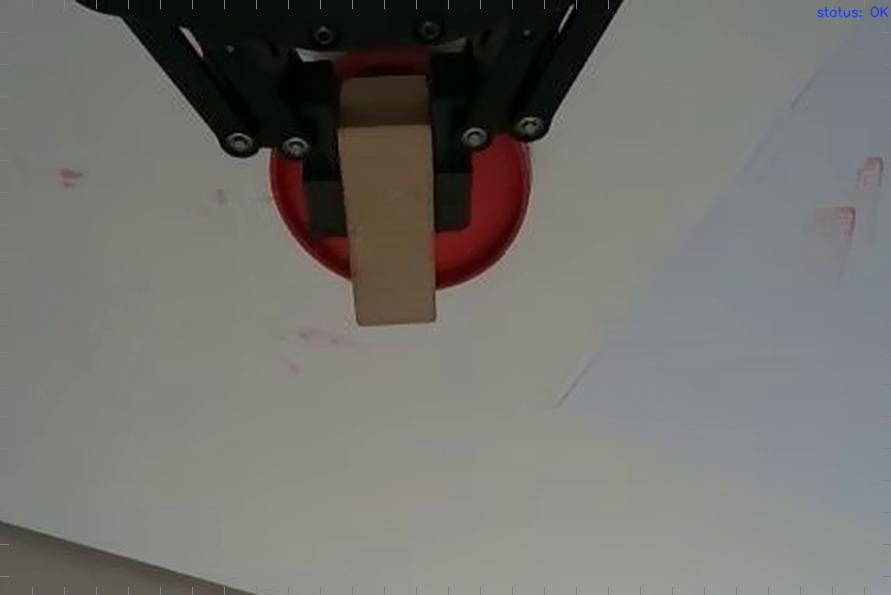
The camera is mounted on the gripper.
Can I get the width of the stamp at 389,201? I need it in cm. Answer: roughly 1.8 centimeters
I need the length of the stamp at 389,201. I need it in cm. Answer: I'd guess 5.2 centimeters.
